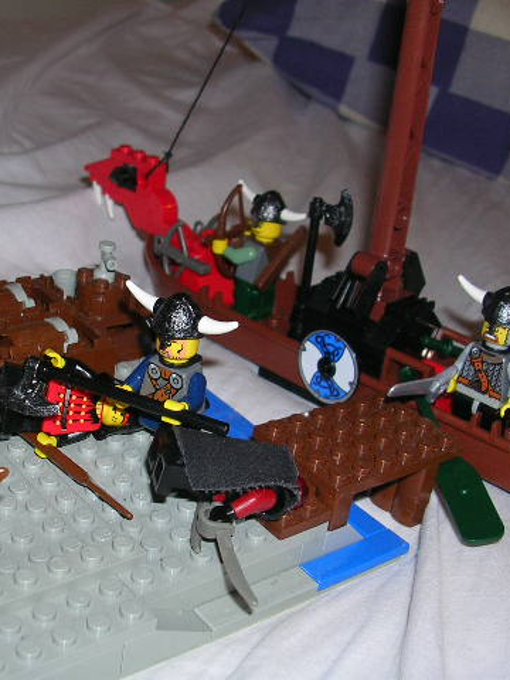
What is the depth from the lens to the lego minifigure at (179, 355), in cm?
26.7
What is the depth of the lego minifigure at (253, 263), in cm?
35.8
